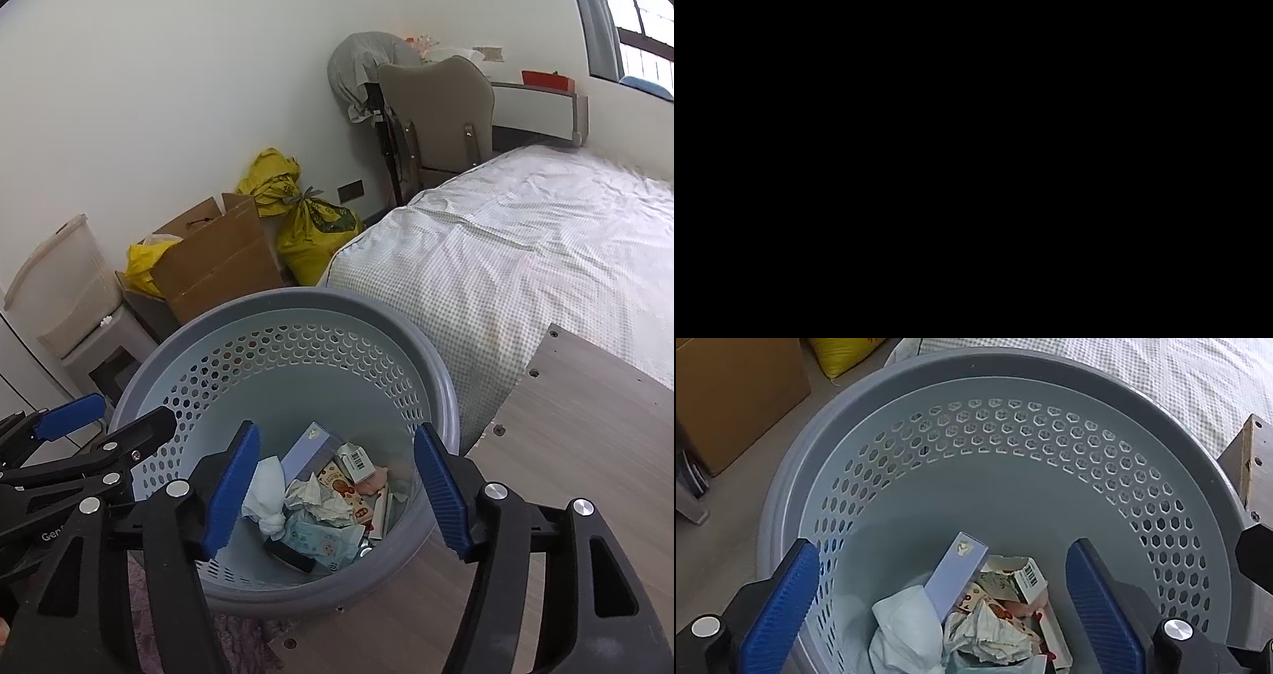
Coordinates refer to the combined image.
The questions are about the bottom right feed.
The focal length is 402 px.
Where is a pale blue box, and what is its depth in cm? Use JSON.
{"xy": [956, 574], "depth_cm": 34.4}
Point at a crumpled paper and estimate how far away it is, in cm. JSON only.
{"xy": [993, 633], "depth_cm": 31.6}
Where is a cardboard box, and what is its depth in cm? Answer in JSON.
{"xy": [725, 352], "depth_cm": 78.5}
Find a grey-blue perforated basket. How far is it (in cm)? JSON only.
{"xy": [1005, 362], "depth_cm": 25.6}
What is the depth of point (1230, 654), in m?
0.063
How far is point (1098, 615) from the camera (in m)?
0.086
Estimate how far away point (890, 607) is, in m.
0.322
